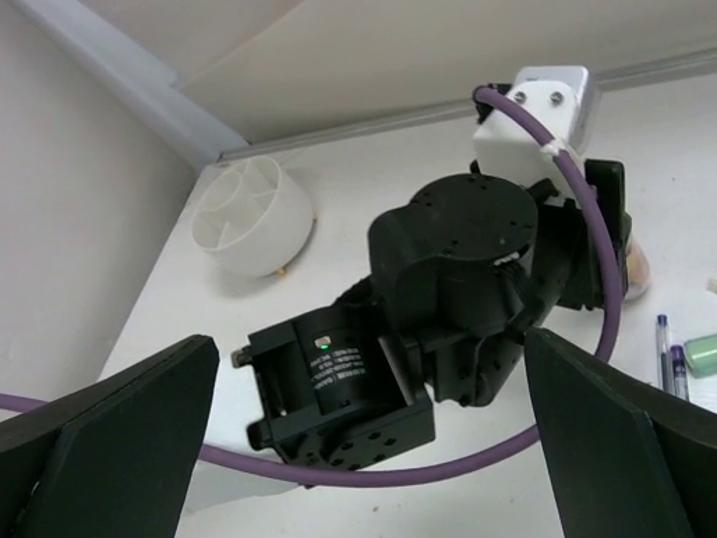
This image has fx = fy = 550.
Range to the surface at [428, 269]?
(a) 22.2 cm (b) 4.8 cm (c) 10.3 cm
a
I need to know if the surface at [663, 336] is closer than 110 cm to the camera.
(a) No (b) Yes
b
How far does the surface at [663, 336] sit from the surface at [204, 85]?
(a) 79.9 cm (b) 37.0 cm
a
